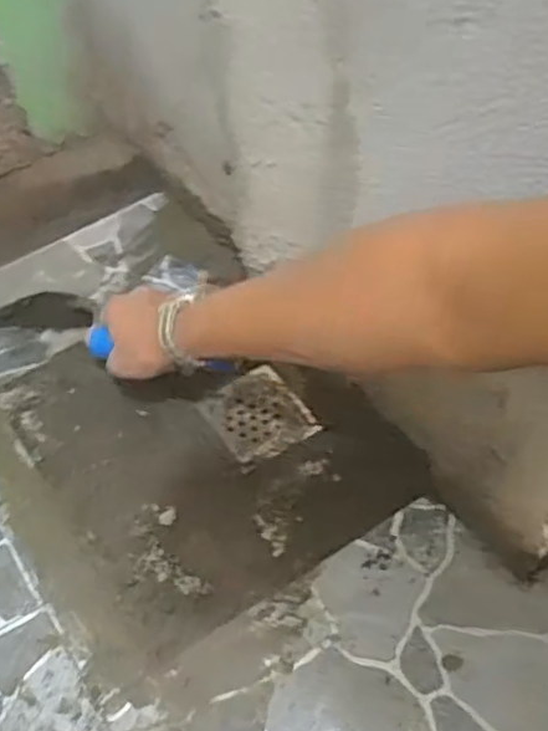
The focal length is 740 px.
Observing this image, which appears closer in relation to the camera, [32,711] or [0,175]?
[32,711]

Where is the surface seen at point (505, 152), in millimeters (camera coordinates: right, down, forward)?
(124, -114, 443)

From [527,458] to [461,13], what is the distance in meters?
0.292

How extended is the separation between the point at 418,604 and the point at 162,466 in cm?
26.0

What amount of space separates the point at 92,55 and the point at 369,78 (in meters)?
0.478

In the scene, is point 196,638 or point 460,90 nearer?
point 460,90

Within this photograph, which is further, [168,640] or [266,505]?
[266,505]

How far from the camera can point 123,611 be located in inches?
23.16

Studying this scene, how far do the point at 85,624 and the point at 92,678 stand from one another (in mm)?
46

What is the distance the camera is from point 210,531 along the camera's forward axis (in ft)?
2.099

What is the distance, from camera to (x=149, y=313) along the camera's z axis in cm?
57.8

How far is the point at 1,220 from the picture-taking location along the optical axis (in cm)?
91.0

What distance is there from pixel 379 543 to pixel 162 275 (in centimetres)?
38.0

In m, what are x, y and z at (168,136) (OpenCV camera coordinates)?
(-0.118, -0.244, 0.832)

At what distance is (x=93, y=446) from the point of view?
69.1 cm

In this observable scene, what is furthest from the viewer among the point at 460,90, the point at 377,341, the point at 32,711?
the point at 32,711

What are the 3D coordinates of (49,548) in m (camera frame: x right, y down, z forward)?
(-0.200, 0.163, 0.621)

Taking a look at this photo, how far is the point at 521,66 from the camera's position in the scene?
416 mm

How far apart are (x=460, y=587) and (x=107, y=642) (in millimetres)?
292

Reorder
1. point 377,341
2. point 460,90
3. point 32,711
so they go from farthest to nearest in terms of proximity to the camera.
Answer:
point 32,711
point 460,90
point 377,341

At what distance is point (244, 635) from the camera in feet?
1.876

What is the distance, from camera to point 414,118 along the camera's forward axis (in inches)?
19.75

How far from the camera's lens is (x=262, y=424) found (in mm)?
722
